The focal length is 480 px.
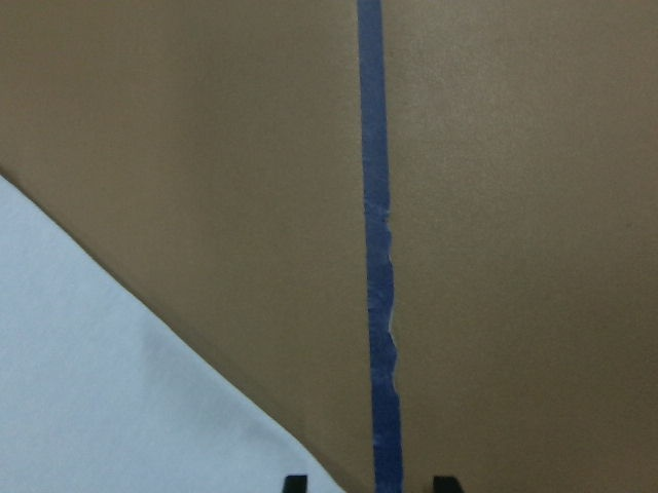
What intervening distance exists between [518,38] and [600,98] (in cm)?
3.9

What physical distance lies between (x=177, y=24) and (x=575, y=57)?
0.167 meters

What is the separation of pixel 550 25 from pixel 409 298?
0.400 ft

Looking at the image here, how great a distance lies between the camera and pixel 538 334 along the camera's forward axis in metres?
0.168

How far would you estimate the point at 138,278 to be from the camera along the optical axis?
193mm

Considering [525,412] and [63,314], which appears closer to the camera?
[525,412]

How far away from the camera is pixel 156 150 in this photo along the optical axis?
0.202 metres

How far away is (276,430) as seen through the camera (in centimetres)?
17.4

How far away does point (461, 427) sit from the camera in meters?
0.166

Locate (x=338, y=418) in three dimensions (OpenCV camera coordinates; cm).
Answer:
(0.3, 6.3, 17.2)

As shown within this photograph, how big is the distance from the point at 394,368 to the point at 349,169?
0.256 feet

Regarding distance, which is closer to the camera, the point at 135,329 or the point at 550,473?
the point at 550,473

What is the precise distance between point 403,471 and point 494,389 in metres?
0.043

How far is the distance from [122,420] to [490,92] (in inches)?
7.52

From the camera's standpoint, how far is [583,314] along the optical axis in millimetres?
167

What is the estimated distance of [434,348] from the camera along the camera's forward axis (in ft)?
0.564

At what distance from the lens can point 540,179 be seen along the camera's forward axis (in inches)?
6.98

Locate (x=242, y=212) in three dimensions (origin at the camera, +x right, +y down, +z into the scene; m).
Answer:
(-0.036, -0.013, 0.191)

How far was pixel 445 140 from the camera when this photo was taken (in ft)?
0.607

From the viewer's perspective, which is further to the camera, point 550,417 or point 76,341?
point 76,341

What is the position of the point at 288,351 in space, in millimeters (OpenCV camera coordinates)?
(-16, 40, 179)
